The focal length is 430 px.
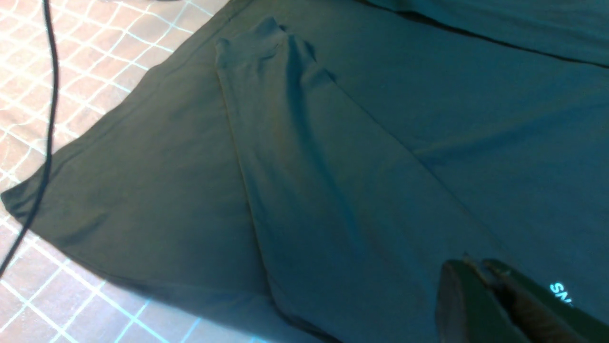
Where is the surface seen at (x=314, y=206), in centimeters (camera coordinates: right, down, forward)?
(0.1, 2.5, 40.3)

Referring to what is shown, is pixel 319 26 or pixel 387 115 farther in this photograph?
pixel 319 26

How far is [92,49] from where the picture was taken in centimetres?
60.7

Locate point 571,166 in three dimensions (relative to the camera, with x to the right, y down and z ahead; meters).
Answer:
(0.230, -0.012, 0.387)

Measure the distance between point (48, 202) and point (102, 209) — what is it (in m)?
0.066

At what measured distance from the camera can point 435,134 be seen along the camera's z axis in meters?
0.430

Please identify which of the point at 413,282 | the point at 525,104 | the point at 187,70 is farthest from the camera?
the point at 187,70

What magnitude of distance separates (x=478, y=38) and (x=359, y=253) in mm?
302

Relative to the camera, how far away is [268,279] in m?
0.367

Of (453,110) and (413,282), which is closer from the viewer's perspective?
(413,282)

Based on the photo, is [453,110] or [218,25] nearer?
[453,110]

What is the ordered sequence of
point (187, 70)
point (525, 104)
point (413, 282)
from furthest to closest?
point (187, 70) → point (525, 104) → point (413, 282)

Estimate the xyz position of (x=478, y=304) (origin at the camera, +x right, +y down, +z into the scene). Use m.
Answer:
(0.034, 0.026, 0.090)

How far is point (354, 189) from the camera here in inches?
16.02

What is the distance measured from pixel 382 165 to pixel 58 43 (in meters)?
0.520

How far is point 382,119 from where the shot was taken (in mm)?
452

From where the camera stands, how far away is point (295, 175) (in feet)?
1.400

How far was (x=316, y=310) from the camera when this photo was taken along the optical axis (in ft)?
1.133

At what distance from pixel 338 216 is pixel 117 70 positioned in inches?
14.77

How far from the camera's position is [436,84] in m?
0.470

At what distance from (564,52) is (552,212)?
7.99 inches

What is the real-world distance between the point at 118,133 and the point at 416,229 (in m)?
0.351

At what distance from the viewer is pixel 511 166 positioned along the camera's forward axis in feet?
1.300
